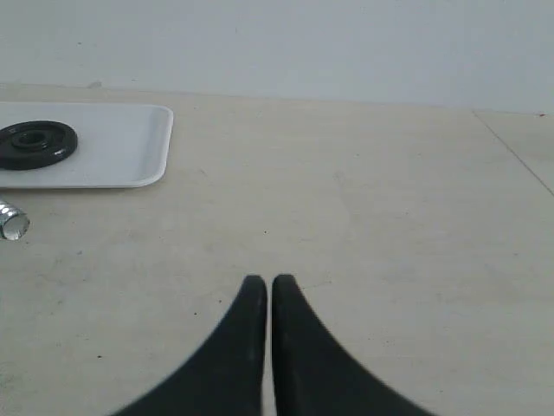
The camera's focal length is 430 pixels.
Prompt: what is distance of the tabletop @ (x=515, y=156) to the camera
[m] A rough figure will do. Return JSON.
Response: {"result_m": 0.58}

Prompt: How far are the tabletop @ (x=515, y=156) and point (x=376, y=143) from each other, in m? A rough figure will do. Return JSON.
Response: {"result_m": 0.19}

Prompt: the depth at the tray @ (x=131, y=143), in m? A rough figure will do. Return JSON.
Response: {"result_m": 0.52}

